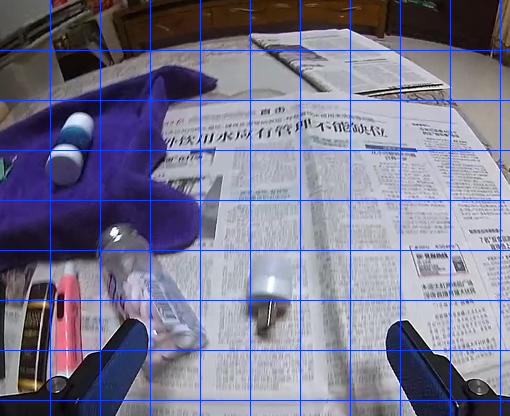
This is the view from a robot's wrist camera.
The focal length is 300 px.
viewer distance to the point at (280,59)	380 mm
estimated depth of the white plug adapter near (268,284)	139 mm
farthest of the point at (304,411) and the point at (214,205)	The point at (214,205)
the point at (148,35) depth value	1729 mm
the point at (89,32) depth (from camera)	1583 mm
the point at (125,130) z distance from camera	285 mm
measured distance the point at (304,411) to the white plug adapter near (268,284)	65 mm
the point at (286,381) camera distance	125 mm
